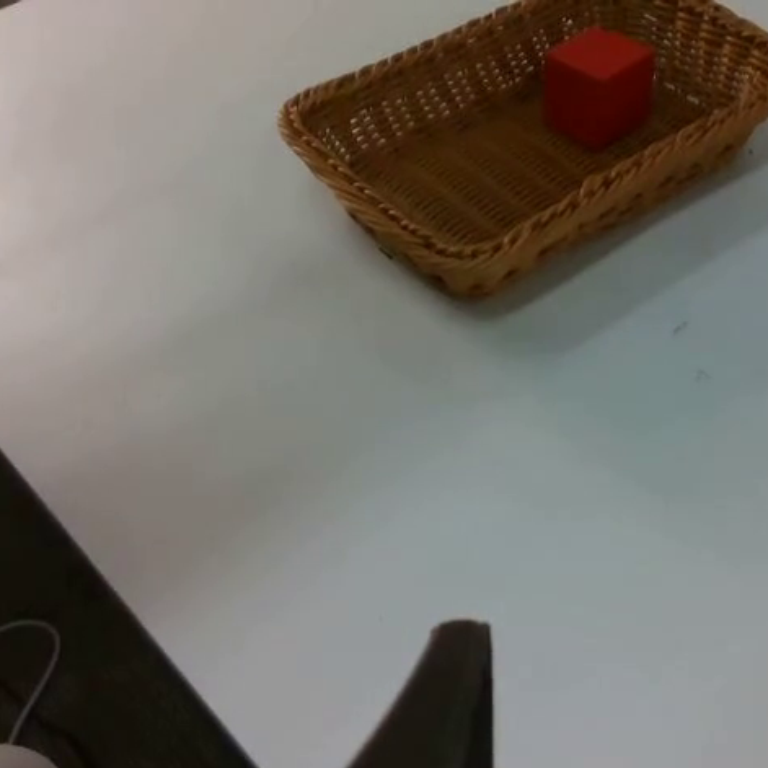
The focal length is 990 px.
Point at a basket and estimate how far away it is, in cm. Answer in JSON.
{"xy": [431, 142], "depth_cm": 64.0}
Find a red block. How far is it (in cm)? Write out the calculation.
Position in the image: (597, 72)
Edges: (545, 88), (651, 88)
Size in the image = 651 - 545 = 106 px
Actual size: about 6.6 cm
Depth = focal length * actual size / size in the image = 990 * 6.6 / 106 = 61.6 cm
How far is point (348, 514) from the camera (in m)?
0.467
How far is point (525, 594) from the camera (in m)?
0.434
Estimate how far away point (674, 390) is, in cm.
51.2
